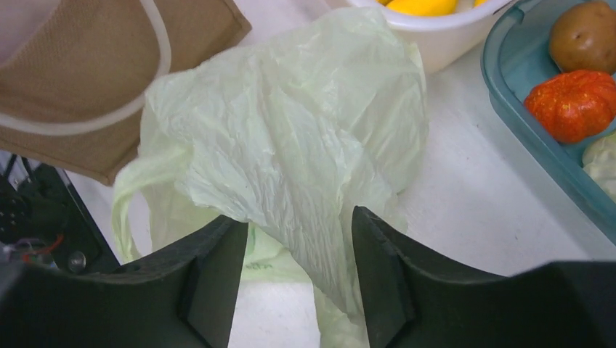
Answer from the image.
(1) From the viewpoint of someone looking back toward the camera, is the orange-red fruit @ <574, 101> on their right or left?
Solution: left
(2) To push the potato @ <585, 36> aside, should the gripper travel along the left or right part of the frame?
Solution: right
(3) Is the orange-red fruit @ <574, 101> in the direction the gripper goes when it moves right in the camera image?
Solution: yes
(4) If the camera pans steadily, which direction, right or left, keeps the teal tray @ <508, 66> in view the longest?
Solution: right
(5) Which side of the teal tray @ <508, 66> do I nudge, left or right, so it ends up closer to the middle of the image?
Solution: right
